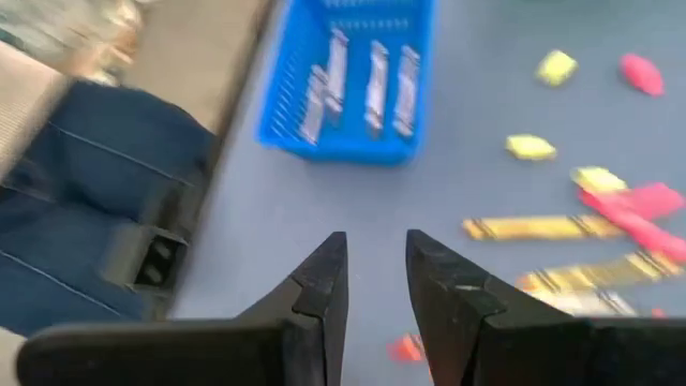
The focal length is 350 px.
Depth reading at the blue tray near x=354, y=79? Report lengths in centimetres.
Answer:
30.6 centimetres.
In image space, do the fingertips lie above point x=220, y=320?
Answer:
Yes.
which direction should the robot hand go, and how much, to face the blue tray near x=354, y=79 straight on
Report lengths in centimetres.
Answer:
Left: 0.1 centimetres, up: 4.0 centimetres.
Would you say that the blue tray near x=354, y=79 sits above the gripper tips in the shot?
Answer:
Yes.
